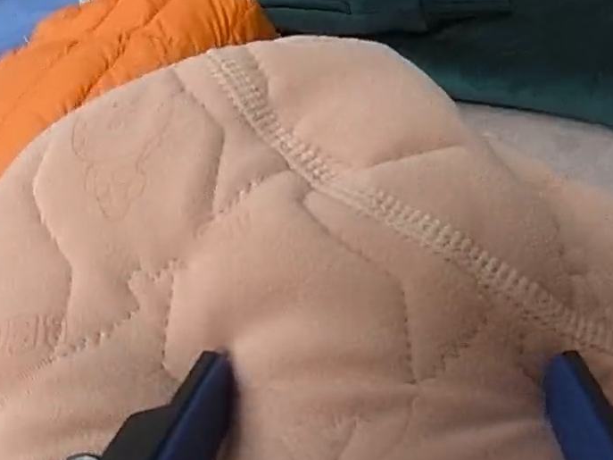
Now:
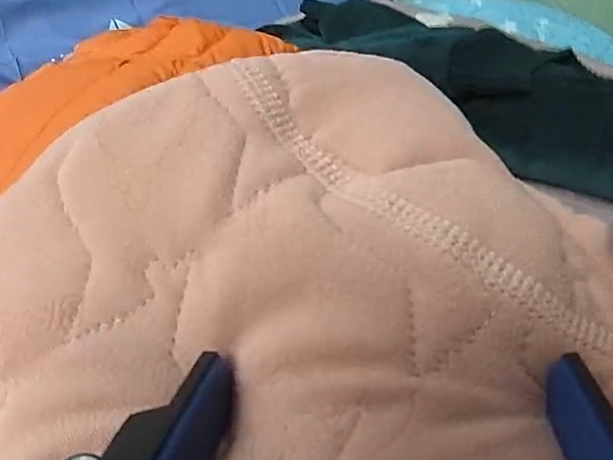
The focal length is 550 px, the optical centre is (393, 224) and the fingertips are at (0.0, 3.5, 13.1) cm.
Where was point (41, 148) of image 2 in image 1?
[11, 154]
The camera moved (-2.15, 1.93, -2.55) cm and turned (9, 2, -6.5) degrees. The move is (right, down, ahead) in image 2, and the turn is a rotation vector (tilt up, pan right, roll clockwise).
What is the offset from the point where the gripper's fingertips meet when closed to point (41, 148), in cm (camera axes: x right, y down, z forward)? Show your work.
Match in image 1: (11, 154)
Lens distortion: too large to triangulate
Estimated depth ≈ 26.1 cm
Right of the camera ≈ -19.8 cm
Down from the camera ≈ -4.3 cm
From the fingertips = (right, down, depth) - fingertips = (-19.8, -4.3, 26.1) - (0.0, 3.5, 13.1) = (-19.8, -7.8, 13.0) cm
Between the fingers? no
